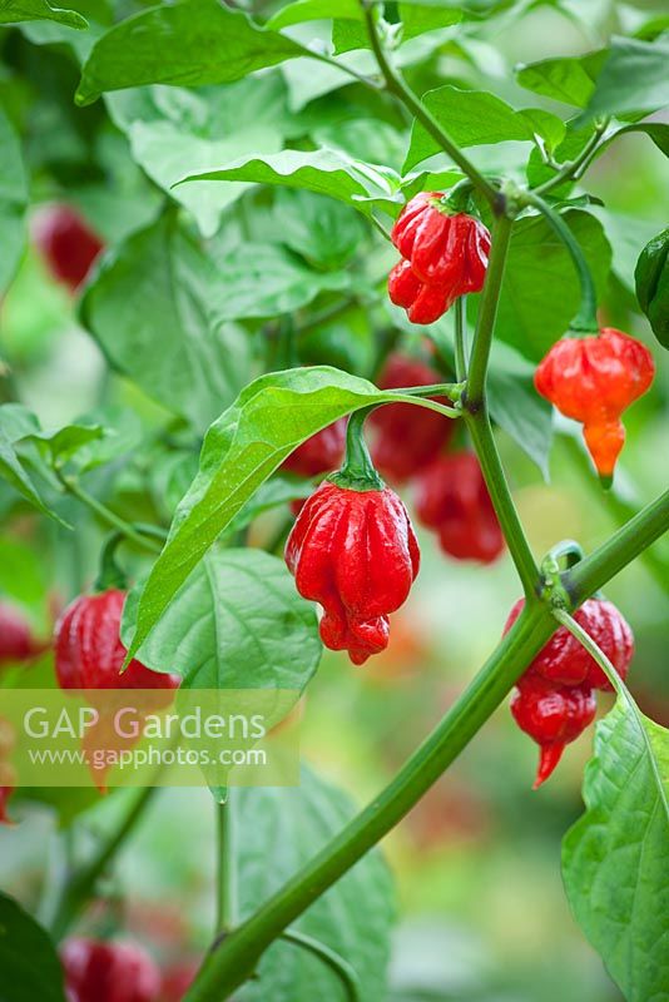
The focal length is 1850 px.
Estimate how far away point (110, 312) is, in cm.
66.9
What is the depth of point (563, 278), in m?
0.587
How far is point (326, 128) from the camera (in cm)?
66.7
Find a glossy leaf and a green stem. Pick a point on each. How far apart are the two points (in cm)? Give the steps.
Glossy leaf: at (244, 466), depth ≈ 46.3 cm
Green stem: at (486, 313), depth ≈ 48.0 cm
Offset in the image plane ≈ 7.4 cm
Depth offset = 48.0 − 46.3 = 1.7 cm
Total distance = √(offset in the image plane² + depth offset²) = √(7.4² + 1.7²) = 7.6 cm
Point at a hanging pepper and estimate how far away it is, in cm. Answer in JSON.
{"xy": [353, 554], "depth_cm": 50.3}
